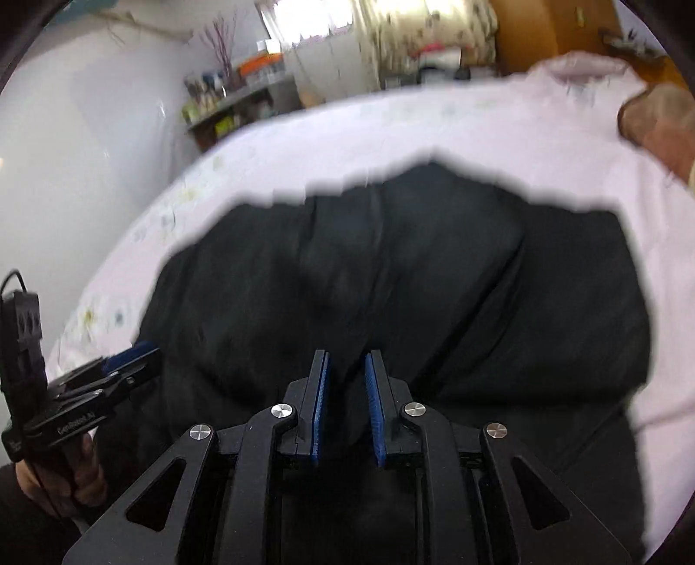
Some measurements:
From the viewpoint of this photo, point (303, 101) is 1454 mm away.
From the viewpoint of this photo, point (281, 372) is 139 mm away.
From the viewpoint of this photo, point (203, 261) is 214 mm away.
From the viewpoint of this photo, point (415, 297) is 134 mm away.
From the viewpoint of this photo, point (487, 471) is 54 mm away.
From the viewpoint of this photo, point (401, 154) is 391 mm away.
